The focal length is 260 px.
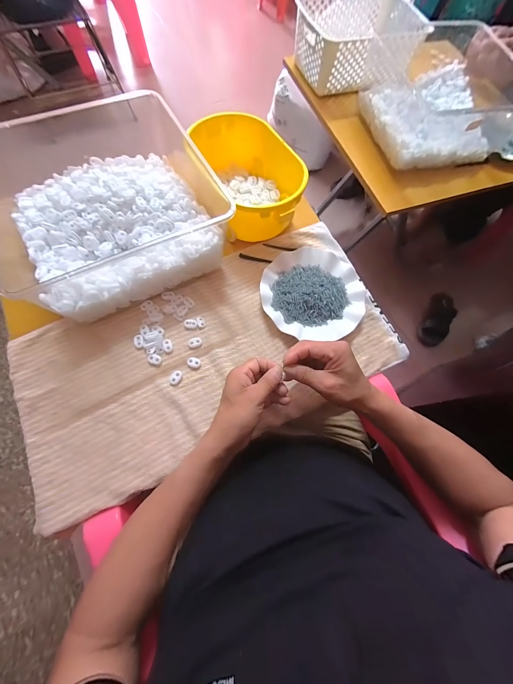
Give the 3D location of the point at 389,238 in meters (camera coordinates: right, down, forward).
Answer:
(0.585, -0.455, 1.145)

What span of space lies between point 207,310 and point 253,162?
1.107 ft

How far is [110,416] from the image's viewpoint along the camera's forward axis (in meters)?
0.384

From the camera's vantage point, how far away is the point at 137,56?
1560 mm

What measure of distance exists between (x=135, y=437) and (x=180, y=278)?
26.0 centimetres

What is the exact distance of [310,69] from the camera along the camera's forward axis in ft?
2.268

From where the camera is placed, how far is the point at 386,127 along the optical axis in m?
0.604

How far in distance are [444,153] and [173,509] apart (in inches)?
33.45

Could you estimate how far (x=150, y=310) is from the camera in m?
0.441

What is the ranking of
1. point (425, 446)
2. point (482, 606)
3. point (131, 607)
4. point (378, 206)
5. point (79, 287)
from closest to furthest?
point (482, 606), point (131, 607), point (425, 446), point (79, 287), point (378, 206)

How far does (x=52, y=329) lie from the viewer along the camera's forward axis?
41.3 centimetres

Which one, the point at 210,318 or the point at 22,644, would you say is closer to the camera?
the point at 210,318

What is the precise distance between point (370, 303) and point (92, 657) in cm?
56.7

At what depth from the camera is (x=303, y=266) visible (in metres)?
0.498

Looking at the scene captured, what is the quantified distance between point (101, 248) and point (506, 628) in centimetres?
61.4

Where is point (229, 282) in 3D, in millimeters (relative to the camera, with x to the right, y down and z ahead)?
(-49, -110, 479)

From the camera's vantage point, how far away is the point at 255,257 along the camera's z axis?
49.5cm

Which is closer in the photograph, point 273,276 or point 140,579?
point 140,579

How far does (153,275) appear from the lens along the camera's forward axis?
0.396 meters

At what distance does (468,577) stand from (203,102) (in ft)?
8.674

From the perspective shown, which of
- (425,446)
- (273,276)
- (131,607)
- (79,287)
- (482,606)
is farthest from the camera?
(273,276)

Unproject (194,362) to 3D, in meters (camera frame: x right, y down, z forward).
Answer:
(-0.100, 0.033, 0.417)

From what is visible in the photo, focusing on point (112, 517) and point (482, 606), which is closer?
point (482, 606)
